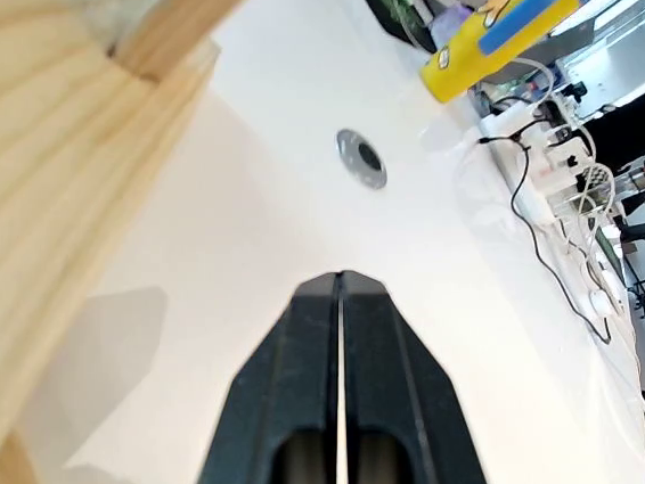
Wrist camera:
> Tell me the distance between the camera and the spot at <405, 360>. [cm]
about 6.3 centimetres
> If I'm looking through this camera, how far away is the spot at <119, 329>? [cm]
about 12.2 centimetres
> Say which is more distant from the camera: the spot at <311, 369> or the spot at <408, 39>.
the spot at <408, 39>
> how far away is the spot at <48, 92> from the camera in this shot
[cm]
about 12.2 centimetres
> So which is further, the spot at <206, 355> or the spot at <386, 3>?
the spot at <386, 3>
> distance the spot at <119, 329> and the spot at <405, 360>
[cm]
about 10.6 centimetres
